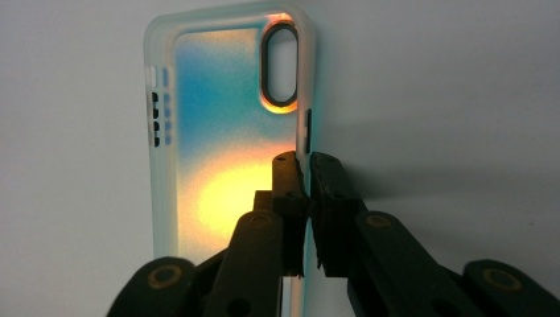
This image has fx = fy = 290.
Q: Pick the nearer of the phone case near <226, 126> and the surface at <106, 247>.
A: The nearer one is the phone case near <226, 126>.
Q: Is the surface at <148, 295> further back in the scene than the surface at <341, 17>?
A: nope
Q: Where along the depth axis is the surface at <558, 202>, counting from the camera?
A: Close to 8.7 cm.
Q: The surface at <502, 178> is it farther from camera than the surface at <87, 81>?
A: nope
